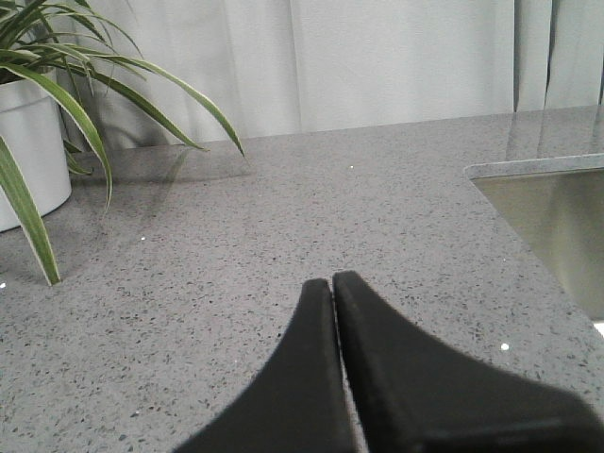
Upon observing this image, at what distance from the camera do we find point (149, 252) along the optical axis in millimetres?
373

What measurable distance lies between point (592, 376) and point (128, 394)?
0.755 ft

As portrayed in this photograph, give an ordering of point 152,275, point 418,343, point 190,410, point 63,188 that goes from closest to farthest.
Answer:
point 418,343, point 190,410, point 152,275, point 63,188

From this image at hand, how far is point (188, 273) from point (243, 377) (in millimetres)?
118

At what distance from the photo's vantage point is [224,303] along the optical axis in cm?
30.3

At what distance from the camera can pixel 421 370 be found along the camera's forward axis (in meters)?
0.067

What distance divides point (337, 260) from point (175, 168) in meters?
0.294

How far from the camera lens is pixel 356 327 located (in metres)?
0.087

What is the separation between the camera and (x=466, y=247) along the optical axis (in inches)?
13.65

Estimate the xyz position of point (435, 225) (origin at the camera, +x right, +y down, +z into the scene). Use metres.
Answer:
(0.118, 0.017, 0.381)

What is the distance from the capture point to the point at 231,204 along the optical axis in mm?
450

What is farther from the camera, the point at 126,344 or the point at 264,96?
the point at 264,96

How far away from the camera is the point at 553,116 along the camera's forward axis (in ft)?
2.046

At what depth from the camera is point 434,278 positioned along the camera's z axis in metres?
0.313

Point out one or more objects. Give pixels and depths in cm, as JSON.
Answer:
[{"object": "white pot", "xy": [33, 142], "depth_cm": 43.3}, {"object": "speckled grey countertop", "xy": [283, 218], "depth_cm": 41.2}]

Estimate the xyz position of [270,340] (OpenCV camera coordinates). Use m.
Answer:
(-0.012, 0.078, 0.268)

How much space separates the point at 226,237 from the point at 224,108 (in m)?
0.304

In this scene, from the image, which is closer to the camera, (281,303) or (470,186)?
(281,303)
